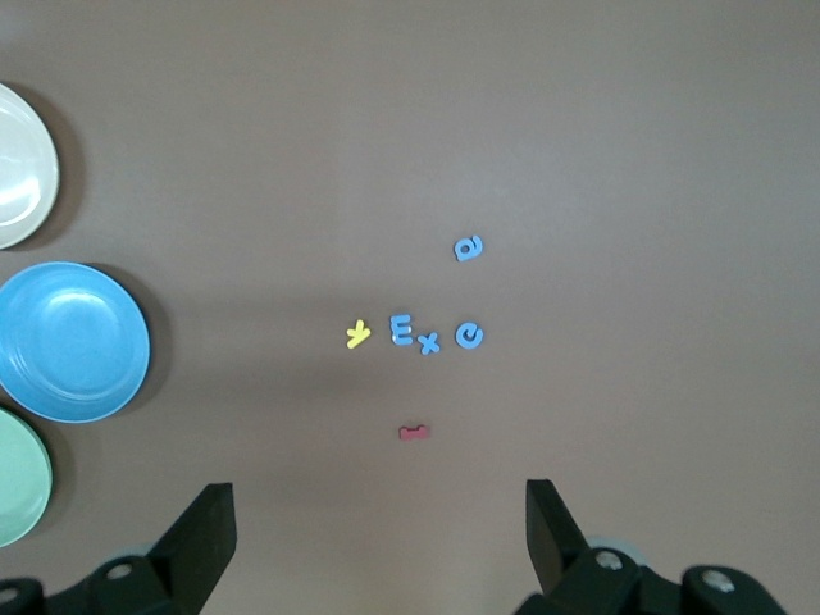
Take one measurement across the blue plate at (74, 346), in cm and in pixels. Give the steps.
Physical size ≈ 19.7 cm
Edge pixels: (74, 263), (74, 422)
Apparent size = 422 − 263 = 159 px
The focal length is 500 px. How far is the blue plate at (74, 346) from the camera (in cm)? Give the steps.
Distance from the camera = focal length × physical size / apparent size = 500 × 19.7 / 159 = 61.9 cm
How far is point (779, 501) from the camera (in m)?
0.64
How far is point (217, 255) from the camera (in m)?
0.60
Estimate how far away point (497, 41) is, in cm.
56.3
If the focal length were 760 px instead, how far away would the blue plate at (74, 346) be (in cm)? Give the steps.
Distance from the camera = focal length × physical size / apparent size = 760 × 19.7 / 159 = 94.2 cm
